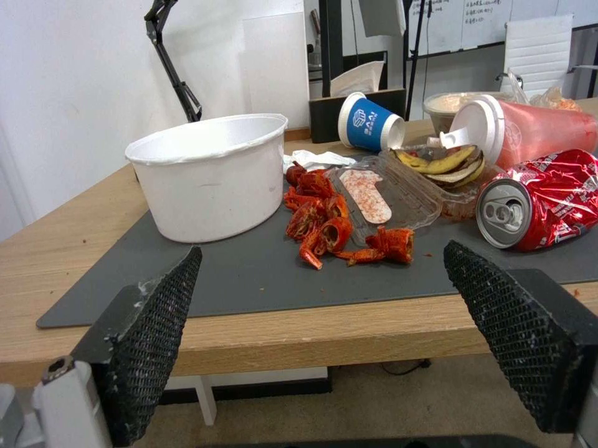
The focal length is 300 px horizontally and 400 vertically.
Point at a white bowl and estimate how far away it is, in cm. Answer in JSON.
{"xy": [212, 175], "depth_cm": 33.2}
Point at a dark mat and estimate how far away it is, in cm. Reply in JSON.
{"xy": [261, 280], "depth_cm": 30.0}
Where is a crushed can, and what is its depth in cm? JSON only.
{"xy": [541, 205], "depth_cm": 26.8}
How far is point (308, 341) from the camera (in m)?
0.234
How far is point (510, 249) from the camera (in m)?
0.285
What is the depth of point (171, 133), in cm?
46.1
